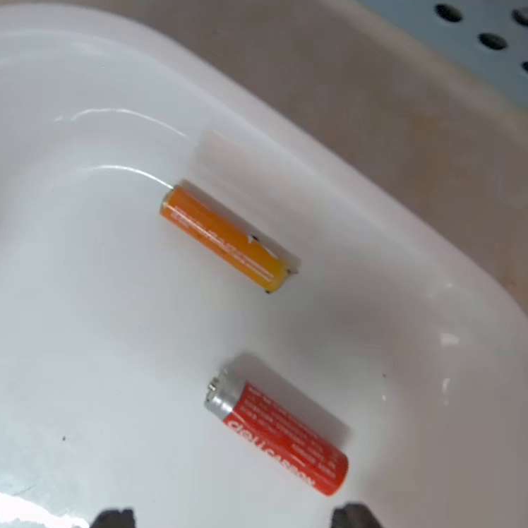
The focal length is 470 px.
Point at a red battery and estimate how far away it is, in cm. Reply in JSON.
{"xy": [253, 416], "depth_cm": 14.7}
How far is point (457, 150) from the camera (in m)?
0.160
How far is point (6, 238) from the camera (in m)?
0.151
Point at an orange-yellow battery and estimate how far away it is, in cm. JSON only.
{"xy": [188, 213], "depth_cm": 14.5}
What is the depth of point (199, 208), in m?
0.146
